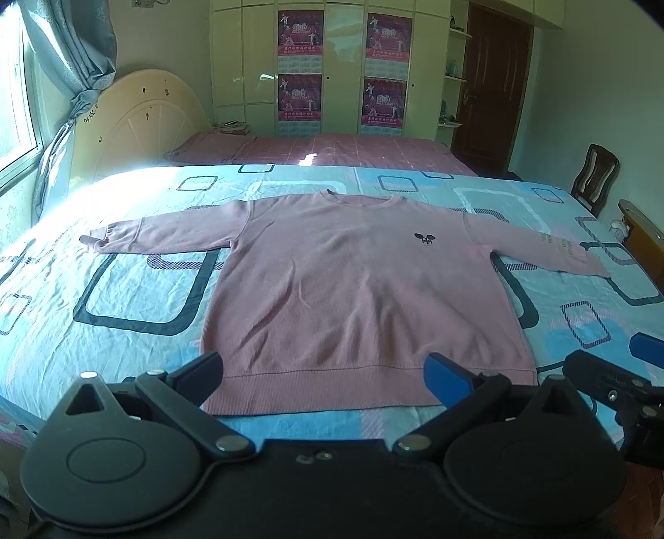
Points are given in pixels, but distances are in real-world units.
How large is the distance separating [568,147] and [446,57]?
147.1cm

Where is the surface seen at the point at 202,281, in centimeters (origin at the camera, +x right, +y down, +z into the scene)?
(-20.4, 0.0, 48.8)

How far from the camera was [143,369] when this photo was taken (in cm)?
34.6

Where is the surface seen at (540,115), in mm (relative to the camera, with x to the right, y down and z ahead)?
(2409, -1849, 2449)

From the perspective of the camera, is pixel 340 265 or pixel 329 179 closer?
pixel 340 265

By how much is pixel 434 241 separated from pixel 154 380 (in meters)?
0.595

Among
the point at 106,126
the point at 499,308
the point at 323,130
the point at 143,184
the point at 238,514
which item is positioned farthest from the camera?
the point at 323,130

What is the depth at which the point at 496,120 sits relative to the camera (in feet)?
9.230

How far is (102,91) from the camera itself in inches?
36.67

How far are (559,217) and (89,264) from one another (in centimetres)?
122.5

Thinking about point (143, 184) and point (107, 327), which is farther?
point (143, 184)

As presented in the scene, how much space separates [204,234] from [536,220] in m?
0.846

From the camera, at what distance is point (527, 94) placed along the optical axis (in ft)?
8.287

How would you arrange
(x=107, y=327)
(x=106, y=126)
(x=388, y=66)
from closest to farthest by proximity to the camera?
(x=107, y=327) → (x=106, y=126) → (x=388, y=66)

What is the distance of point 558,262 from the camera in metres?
0.560

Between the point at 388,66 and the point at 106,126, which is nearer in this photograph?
the point at 106,126

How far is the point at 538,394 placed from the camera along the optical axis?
0.075 meters

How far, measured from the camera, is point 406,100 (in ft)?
7.877

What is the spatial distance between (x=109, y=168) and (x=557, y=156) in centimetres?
367.6

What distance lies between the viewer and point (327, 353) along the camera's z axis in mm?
385

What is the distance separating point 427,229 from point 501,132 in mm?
3358

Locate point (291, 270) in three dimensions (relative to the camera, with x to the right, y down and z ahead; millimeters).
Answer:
(-56, -18, 511)

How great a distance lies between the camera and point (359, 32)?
6.518 feet
